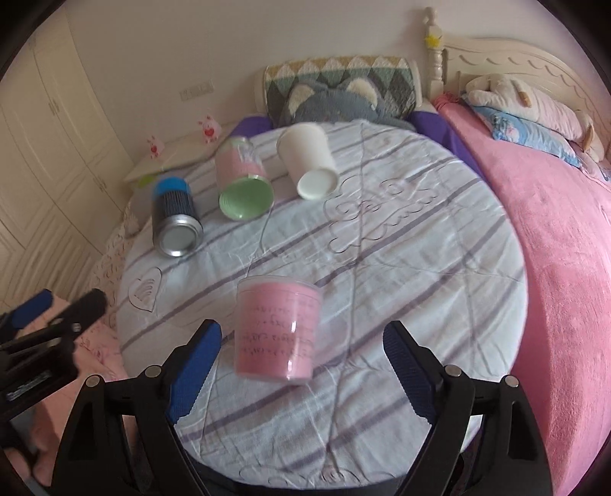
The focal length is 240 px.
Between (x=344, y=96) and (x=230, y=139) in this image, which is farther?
(x=344, y=96)

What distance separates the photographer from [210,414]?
0.515ft

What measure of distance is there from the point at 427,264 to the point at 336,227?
102 millimetres

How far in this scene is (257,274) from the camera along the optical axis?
234mm

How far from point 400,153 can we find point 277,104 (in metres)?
0.82

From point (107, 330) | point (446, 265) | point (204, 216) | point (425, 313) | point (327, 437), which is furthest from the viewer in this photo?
point (107, 330)

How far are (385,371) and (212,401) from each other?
0.468 ft

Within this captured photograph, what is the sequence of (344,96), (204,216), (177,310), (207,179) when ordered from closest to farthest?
(177,310)
(204,216)
(207,179)
(344,96)

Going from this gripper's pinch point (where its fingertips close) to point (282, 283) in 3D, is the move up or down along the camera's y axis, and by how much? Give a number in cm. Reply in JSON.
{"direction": "up", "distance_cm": 2.2}

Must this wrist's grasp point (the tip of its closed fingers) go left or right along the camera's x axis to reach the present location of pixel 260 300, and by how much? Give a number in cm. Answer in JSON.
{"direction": "left", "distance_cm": 2.7}

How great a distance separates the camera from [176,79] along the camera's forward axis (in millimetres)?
953

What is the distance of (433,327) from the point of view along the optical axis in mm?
164

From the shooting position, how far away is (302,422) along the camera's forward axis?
0.14 metres

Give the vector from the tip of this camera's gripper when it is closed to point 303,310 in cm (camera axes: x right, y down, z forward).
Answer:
(0.1, -0.5, 2.2)

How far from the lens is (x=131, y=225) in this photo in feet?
3.46

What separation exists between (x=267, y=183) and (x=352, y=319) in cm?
17.2

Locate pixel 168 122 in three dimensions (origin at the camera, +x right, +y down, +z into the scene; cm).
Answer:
(-90.0, -94.8, 121.4)

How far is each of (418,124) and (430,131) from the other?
0.08 m

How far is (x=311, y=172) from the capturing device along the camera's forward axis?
0.25 metres

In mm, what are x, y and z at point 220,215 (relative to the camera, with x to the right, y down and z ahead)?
(-108, -62, 302)

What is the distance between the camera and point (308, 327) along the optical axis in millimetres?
152

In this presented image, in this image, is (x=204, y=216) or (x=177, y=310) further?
(x=204, y=216)

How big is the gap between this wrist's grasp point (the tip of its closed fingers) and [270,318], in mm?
25

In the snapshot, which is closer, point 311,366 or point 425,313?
point 311,366

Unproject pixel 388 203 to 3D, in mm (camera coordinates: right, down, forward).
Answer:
(102, -68, 255)

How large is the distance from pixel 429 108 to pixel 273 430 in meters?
1.14

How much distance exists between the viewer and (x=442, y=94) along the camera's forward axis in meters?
0.76
